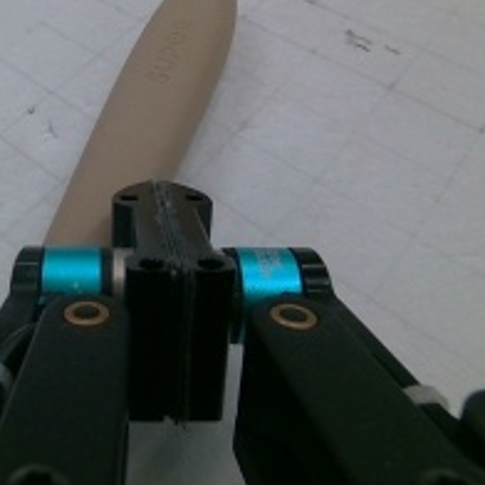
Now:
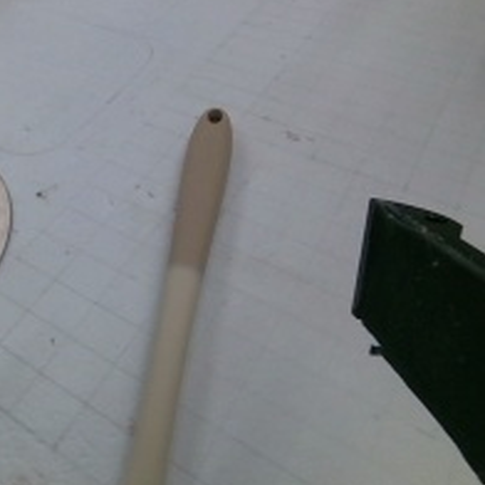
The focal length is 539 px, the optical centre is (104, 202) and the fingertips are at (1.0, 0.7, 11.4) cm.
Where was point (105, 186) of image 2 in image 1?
out of view
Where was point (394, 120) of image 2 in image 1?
out of view
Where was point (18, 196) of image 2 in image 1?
out of view
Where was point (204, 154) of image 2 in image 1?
[168, 54]
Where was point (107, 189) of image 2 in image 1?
out of view
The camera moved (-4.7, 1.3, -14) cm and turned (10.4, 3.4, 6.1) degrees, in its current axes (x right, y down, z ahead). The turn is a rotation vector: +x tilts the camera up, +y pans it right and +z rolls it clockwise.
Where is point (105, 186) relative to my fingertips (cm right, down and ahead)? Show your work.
Match in image 1: out of view, so can't triangulate
Depth by eye ≈ 28.9 cm
Right of the camera = (x − centre x) × depth / focal length = (105 − 104) × 28.9 / 539 = 0.1 cm
Down from the camera = (y − centre y) × depth / focal length = (186 − 202) × 28.9 / 539 = -0.9 cm
From the fingertips = (right, down, depth) − fingertips = (0.1, -0.9, 28.9) − (1.0, 0.7, 11.4) = (-0.9, -1.6, 17.5) cm
Between the fingers? no
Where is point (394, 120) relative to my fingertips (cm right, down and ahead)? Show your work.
Match in image 1: out of view, so can't triangulate
Depth by eye ≈ 30.7 cm
Right of the camera ≈ 16.7 cm
Down from the camera ≈ -4.8 cm
From the fingertips = (right, down, depth) − fingertips = (16.7, -4.8, 30.7) − (1.0, 0.7, 11.4) = (15.7, -5.5, 19.3) cm
Between the fingers? no
